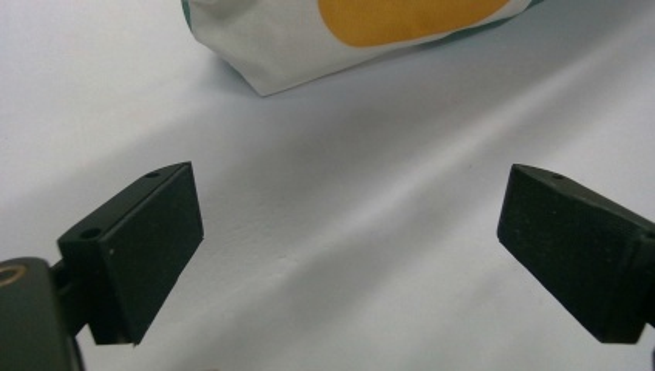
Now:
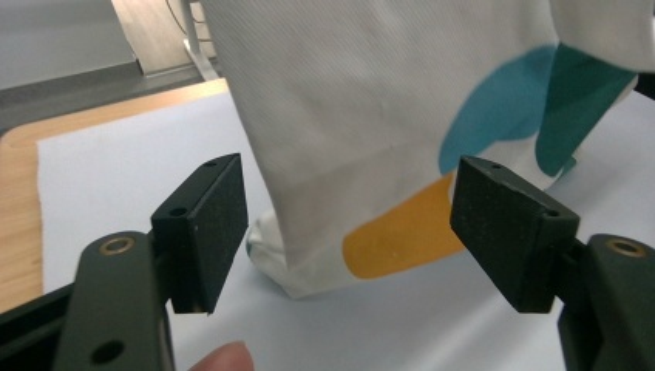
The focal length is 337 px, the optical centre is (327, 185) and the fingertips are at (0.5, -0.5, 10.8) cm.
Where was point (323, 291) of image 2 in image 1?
[303, 79]
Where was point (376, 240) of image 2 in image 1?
out of view
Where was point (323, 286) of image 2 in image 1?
[298, 65]
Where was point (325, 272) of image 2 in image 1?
[298, 40]
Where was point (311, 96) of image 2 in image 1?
out of view
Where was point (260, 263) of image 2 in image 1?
[207, 35]
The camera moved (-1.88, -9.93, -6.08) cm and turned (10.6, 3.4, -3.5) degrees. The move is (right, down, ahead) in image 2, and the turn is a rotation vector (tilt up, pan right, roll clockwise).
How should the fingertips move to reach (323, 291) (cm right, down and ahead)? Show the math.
Match in image 1: (303, 79)
Lens distortion: small
Without the rotation = (303, 79) rotated by (-10.6, -3.4, 3.5) degrees = (289, 142)
Disparity in y = 142 - 291 = -149 px
Pixels from centre = 142 - 185 = -43 px
Depth = (focal length · move down - pixels from centre · move ahead) / disparity = (337 · (-9.93) - (-43) · (-6.08)) / (-149) = (-3346.41 - 261.44) / (-149) = -3607.85 / (-149) = 24.2 cm
Right of the camera = (x - centre x) · depth / focal length = (323 - 327) · 24.2 / 337 = -0.3 cm
Down from the camera = (y - centre y) · depth / focal length = (291 - 185) · 24.2 / 337 = 7.6 cm
Offset = (right, down, depth) - fingertips = (-0.3, 7.6, 24.2) - (0.5, -0.5, 10.8) = (-0.8, 8.1, 13.4) cm
Between the fingers? no
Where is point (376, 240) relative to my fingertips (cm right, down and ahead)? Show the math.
Match in image 1: out of view, so can't triangulate
Depth ≈ 21.9 cm
Right of the camera = (x - centre x) · depth / focal length = (376 - 327) · 21.9 / 337 = 3.2 cm
Down from the camera = (y - centre y) · depth / focal length = (240 - 185) · 21.9 / 337 = 3.6 cm
Offset = (right, down, depth) - fingertips = (3.2, 3.6, 21.9) - (0.5, -0.5, 10.8) = (2.7, 4.1, 11.1) cm
Between the fingers? no
